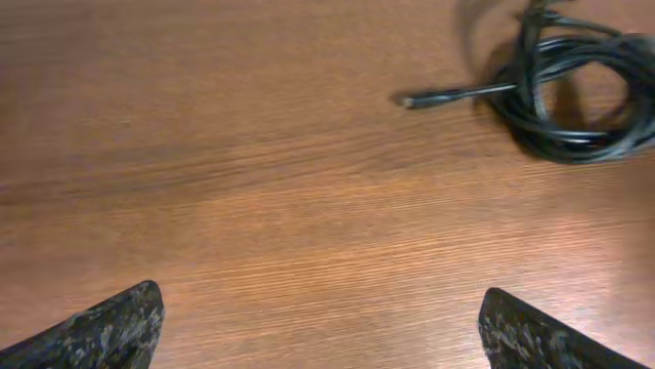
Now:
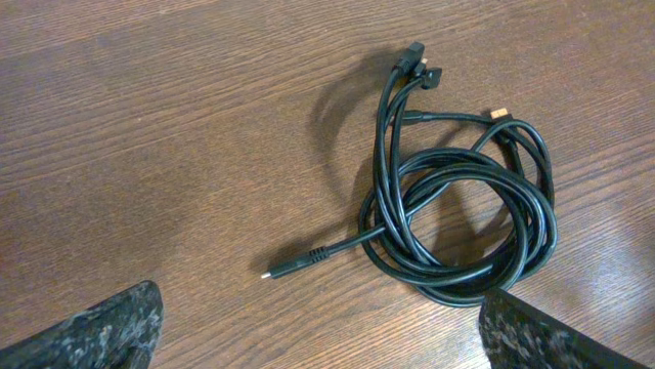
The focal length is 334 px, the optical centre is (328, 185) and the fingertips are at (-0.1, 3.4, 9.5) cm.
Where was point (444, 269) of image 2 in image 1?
[562, 127]
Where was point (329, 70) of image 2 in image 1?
out of view
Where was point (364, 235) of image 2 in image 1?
[498, 86]
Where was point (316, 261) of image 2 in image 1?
[452, 98]
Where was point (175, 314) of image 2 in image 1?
[325, 115]
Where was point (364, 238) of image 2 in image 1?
[498, 89]
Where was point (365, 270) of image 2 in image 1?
[484, 125]
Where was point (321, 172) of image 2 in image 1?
[460, 45]
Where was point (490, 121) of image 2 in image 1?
[621, 34]
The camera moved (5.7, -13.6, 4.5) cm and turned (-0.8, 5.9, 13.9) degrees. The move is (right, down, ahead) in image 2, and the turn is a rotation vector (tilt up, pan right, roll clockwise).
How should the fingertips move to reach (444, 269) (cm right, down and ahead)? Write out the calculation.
Match in image 1: (562, 127)
Lens distortion: small
With the camera's turn undone = (562, 127) rotated by (0.8, -5.9, -13.9) degrees = (495, 78)
Shift in y = 78 - 269 = -191 px
Pixels from centre = 78 - 185 = -107 px
Depth = (focal length * move down - pixels from centre * move ahead) / shift = (334 * (-13.6) - (-107) * 4.5) / (-191) = (-4542.4 - (-481.5)) / (-191) = -4060.9 / (-191) = 21.3 cm
Right of the camera = (x - centre x) * depth / focal length = (444 - 328) * 21.3 / 334 = 7.4 cm
Down from the camera = (y - centre y) * depth / focal length = (269 - 185) * 21.3 / 334 = 5.4 cm
Offset = (right, down, depth) - fingertips = (7.4, 5.4, 21.3) - (-0.1, 3.4, 9.5) = (7.5, 2.0, 11.8) cm
If I closed now, would that point be between the fingertips? no
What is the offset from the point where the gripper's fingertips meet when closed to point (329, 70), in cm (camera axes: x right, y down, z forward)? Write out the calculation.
Match in image 1: out of view, so can't triangulate
Depth ≈ 27.1 cm
Right of the camera = (x - centre x) * depth / focal length = (329 - 328) * 27.1 / 334 = 0.1 cm
Down from the camera = (y - centre y) * depth / focal length = (70 - 185) * 27.1 / 334 = -9.3 cm
Offset = (right, down, depth) - fingertips = (0.1, -9.3, 27.1) - (-0.1, 3.4, 9.5) = (0.2, -12.7, 17.6) cm
If I closed now, would that point be between the fingertips? no
